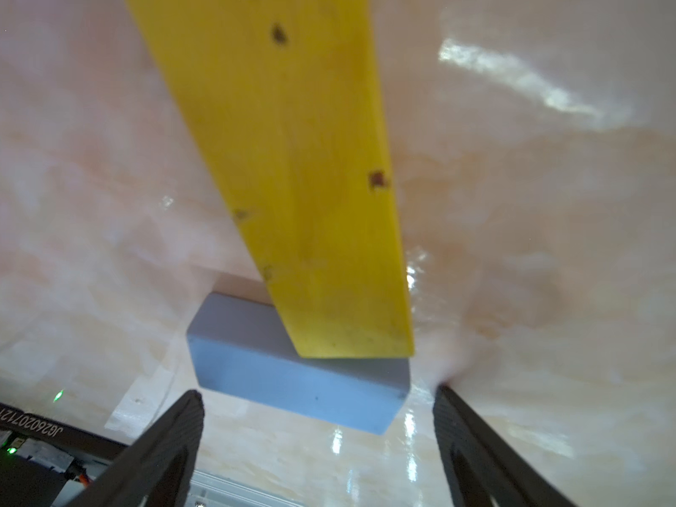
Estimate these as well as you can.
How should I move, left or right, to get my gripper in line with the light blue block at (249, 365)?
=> left
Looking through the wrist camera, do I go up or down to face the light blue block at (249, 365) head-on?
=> up
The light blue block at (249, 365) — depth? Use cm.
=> 8 cm
